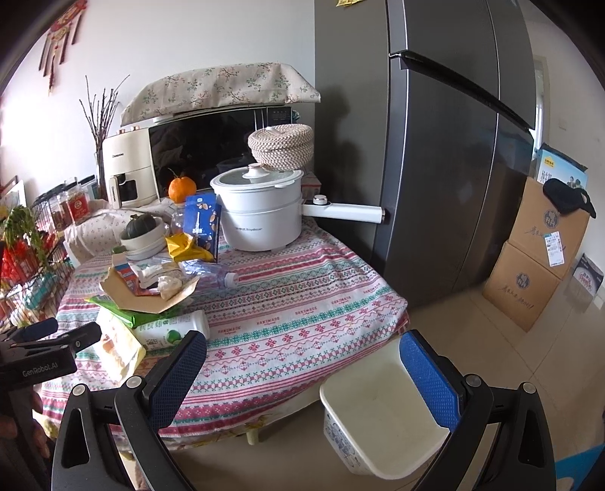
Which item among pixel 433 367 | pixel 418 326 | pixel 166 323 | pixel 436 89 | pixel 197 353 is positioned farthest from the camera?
pixel 418 326

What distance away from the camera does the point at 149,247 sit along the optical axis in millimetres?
546

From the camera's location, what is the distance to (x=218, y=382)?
298 millimetres

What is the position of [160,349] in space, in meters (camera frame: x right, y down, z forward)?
(-0.252, 0.146, 0.333)

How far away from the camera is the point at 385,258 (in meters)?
0.60

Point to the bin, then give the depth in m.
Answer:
(382, 412), 0.432 m

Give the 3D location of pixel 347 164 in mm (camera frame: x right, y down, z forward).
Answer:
(142, -333, 708)

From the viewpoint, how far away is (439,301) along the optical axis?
857 millimetres

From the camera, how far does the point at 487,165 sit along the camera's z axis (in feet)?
1.73

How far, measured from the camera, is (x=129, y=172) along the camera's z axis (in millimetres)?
601

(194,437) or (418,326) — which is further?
(418,326)

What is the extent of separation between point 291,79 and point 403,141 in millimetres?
380

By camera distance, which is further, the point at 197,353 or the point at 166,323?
the point at 166,323

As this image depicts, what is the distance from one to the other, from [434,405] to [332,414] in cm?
29.2

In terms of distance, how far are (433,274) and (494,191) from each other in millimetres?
399

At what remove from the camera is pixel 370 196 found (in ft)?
2.04

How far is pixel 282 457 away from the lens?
16.67 inches

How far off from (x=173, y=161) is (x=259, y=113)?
30.0cm
